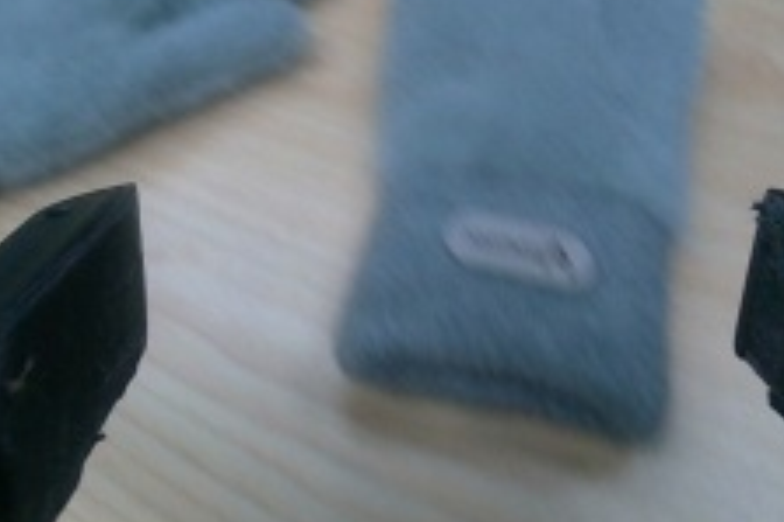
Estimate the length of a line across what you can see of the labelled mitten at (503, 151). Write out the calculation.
Physical span ≈ 9.2 cm
Endpoints: (380, 131), (688, 182)
Span in the image = √((688 − 380)² + (182 − 131)²) = 312 px
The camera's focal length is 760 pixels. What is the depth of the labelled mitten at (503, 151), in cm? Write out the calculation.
Distance from the camera = focal length × physical span / span in the image = 760 × 9.2 / 312 = 22.4 cm
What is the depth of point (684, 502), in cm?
18.9
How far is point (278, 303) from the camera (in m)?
0.223
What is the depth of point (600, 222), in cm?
20.1
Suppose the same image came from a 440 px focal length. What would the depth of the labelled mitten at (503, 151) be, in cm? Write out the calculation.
Distance from the camera = focal length × physical span / span in the image = 440 × 9.2 / 312 = 13.0 cm
